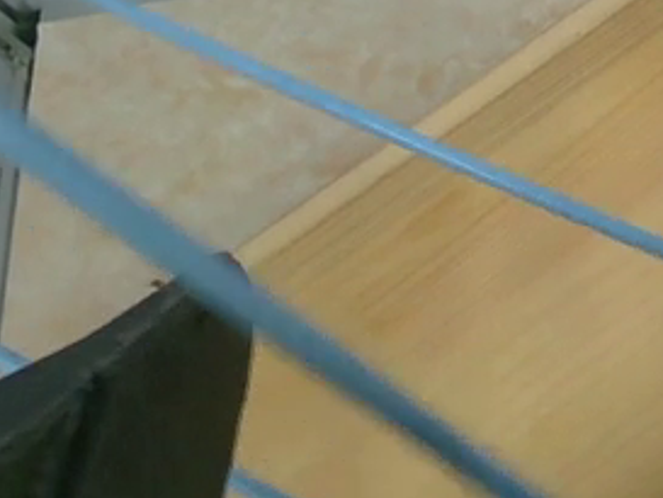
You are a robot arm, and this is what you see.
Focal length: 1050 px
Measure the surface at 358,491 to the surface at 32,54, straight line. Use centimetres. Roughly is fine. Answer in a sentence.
The distance of the surface at 358,491 from the surface at 32,54 is about 38 cm.

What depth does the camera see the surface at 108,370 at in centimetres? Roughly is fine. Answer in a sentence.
Seen from the camera, the surface at 108,370 lies at a depth of 11 cm.

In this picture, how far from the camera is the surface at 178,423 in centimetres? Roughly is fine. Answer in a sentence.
Relative to the camera, the surface at 178,423 sits at a depth of 12 cm.

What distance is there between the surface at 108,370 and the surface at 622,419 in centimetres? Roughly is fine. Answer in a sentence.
Measured in 3D, the distance from the surface at 108,370 to the surface at 622,419 is 42 cm.

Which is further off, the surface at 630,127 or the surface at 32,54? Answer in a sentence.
Checking the surface at 630,127 against the surface at 32,54, the farther from the camera turns out to be the surface at 32,54.

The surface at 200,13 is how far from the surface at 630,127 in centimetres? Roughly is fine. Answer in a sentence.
The Euclidean distance from the surface at 630,127 to the surface at 200,13 measures 28 cm.

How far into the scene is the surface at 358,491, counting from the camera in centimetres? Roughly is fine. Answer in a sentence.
The z-distance from the camera to the surface at 358,491 is 53 cm.

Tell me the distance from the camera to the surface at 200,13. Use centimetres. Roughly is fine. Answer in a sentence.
The distance from the camera to the surface at 200,13 comes out to 66 cm.

